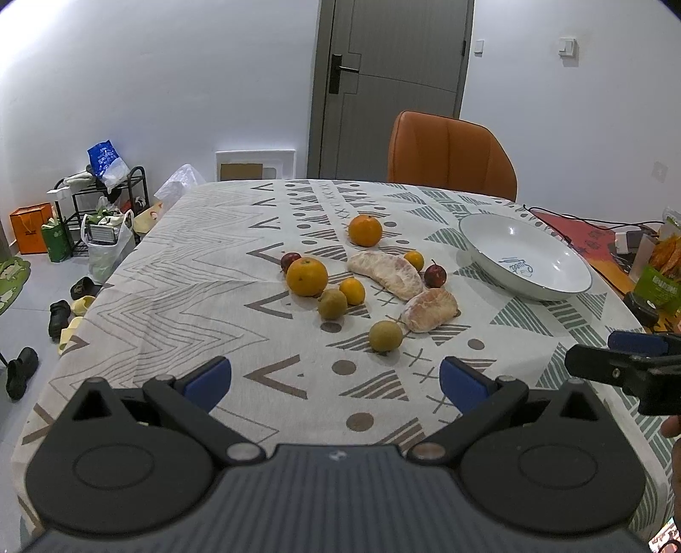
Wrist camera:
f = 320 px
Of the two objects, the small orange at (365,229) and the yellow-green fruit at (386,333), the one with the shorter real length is the yellow-green fruit.
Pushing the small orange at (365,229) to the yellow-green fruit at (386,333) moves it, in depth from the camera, closer
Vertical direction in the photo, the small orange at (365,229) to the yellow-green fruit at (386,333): down.
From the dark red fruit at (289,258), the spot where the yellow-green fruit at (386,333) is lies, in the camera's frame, 0.089 m to the right, 0.066 m down and 0.078 m back.
